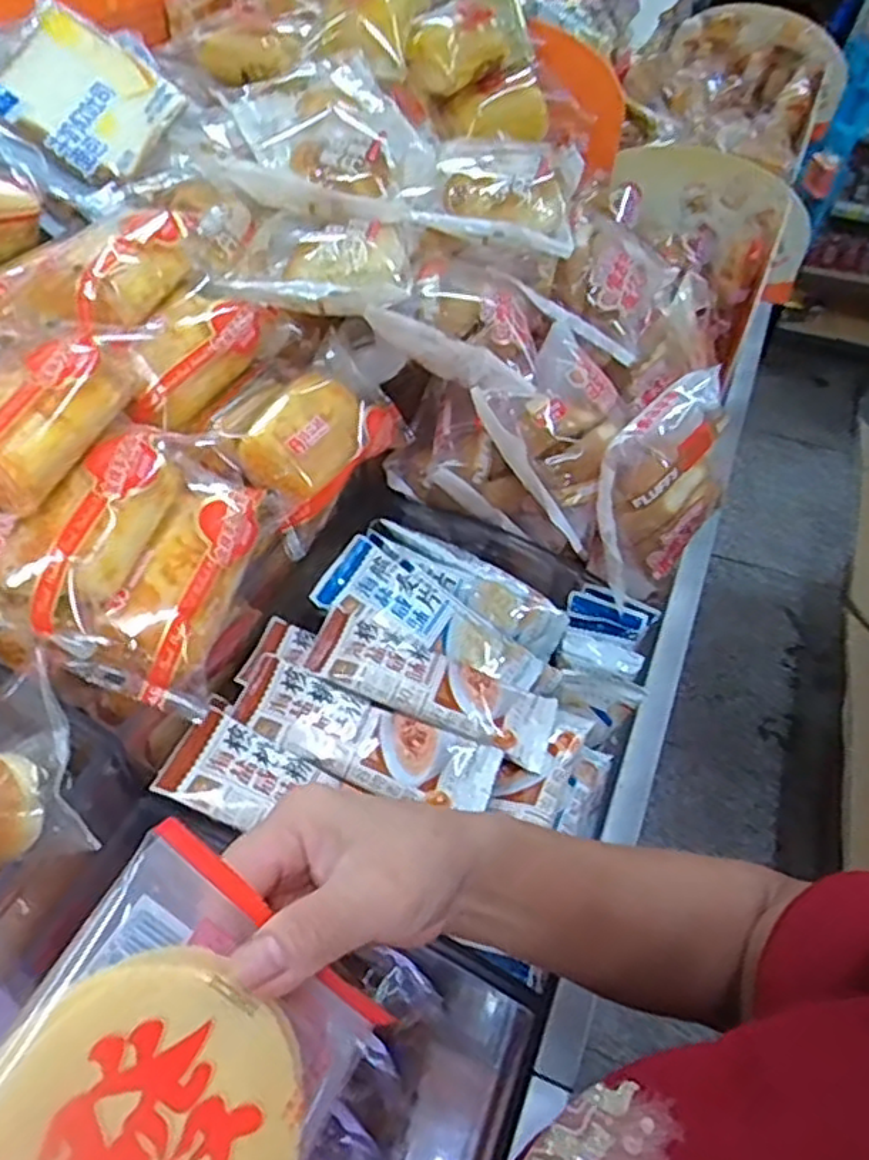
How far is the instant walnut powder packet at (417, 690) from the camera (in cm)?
52.4
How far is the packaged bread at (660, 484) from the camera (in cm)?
58.3
